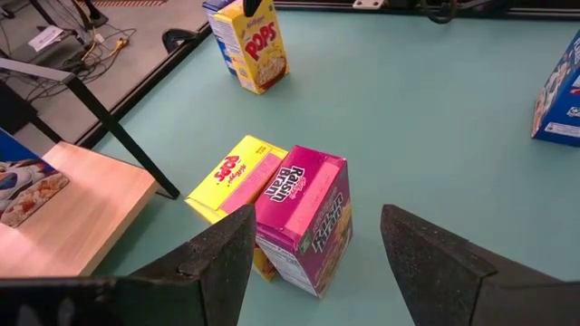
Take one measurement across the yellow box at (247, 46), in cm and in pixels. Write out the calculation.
True span ~ 8.2 cm
Edges: (228, 54), (280, 34)
Span in the image = sqrt((280 - 228)**2 + (54 - 34)**2) = 56 px
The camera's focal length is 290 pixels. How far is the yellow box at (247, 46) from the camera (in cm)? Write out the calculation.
Distance = focal length * true span / span in the image = 290 * 8.2 / 56 = 42.5 cm
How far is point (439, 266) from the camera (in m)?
0.071
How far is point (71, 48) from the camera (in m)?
2.917
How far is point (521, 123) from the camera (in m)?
0.336
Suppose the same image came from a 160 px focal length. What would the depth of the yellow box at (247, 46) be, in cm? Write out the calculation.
Distance = focal length * true span / span in the image = 160 * 8.2 / 56 = 23.4 cm
